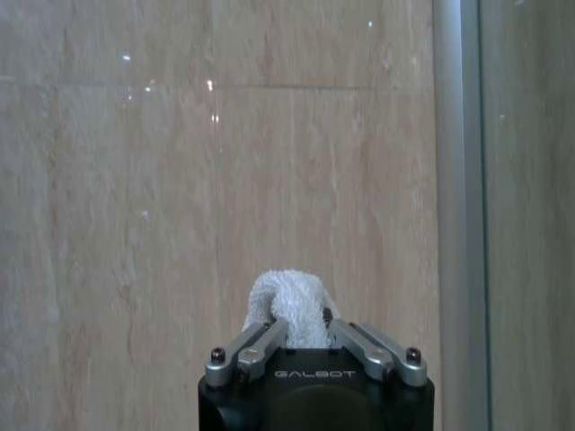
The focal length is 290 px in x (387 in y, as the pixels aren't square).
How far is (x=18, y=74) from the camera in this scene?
0.27m

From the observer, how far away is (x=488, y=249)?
30.5 centimetres

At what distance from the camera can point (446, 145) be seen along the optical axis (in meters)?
0.32

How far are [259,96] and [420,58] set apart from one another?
184mm

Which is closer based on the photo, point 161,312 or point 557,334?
point 161,312

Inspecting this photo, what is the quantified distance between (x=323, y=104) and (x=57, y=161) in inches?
10.25

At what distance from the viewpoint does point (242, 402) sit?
0.11 meters

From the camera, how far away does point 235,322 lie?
11.65 inches

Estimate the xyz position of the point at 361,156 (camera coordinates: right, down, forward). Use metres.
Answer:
(0.078, -0.055, 0.317)

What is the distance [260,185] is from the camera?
300 mm

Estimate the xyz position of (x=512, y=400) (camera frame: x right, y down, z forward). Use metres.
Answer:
(0.265, 0.157, 0.350)

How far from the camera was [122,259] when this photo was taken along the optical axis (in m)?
0.28

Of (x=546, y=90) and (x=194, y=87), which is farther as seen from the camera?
(x=546, y=90)

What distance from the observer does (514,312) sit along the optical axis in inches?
13.71

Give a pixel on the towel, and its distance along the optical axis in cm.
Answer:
[293, 301], 17.5 cm

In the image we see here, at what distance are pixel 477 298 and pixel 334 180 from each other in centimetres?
17.3

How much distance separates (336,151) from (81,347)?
0.29 metres
